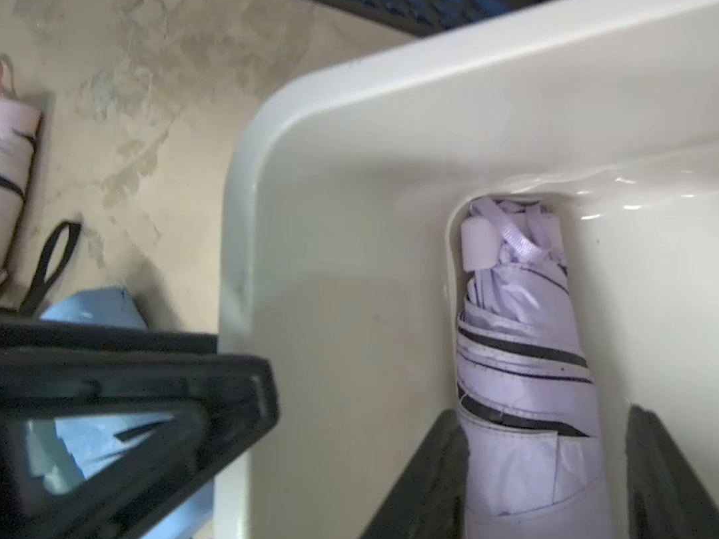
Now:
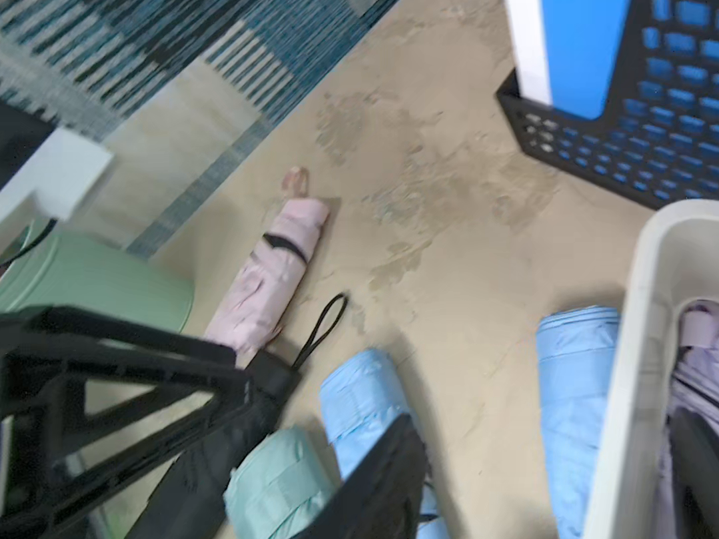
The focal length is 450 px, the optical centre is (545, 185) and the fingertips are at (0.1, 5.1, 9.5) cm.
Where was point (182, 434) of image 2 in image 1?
out of view
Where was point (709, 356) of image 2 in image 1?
[495, 278]
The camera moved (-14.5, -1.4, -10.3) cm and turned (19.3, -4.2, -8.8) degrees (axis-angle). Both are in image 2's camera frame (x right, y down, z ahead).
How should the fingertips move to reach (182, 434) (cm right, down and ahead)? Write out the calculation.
Match in image 1: out of view, so can't triangulate
Estimated depth ≈ 17.5 cm
Right of the camera ≈ -14.2 cm
Down from the camera ≈ 9.1 cm
Offset = (right, down, depth) - fingertips = (-14.2, 9.1, 17.5) - (0.1, 5.1, 9.5) = (-14.3, 4.0, 8.0) cm
Between the fingers? no
